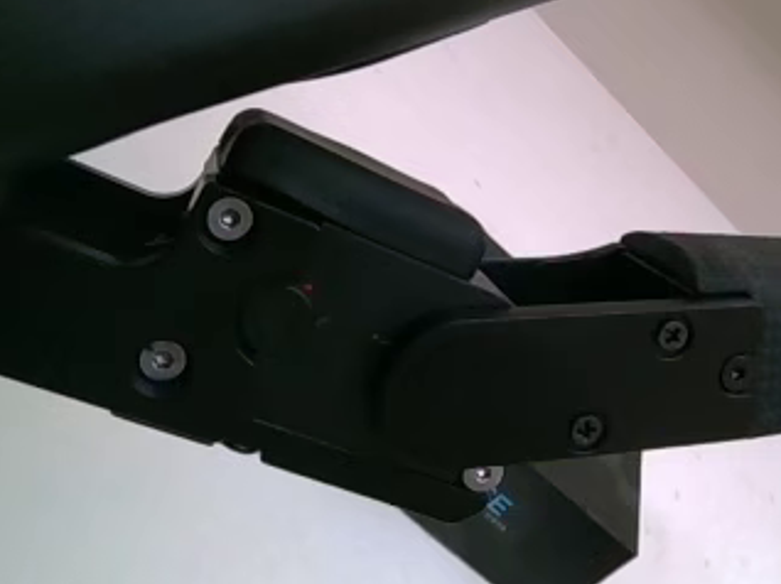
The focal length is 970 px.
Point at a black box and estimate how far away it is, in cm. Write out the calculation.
Position in the image: (553, 533)
Opposite edges: (474, 570), (638, 488)
Size in the image = √((638 - 474)² + (570 - 488)²) = 183 px
Actual size ≈ 4.7 cm
Distance = focal length · actual size / size in the image = 970 · 4.7 / 183 = 24.9 cm
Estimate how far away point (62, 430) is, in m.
0.19
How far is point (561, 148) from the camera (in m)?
0.46
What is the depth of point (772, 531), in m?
0.35
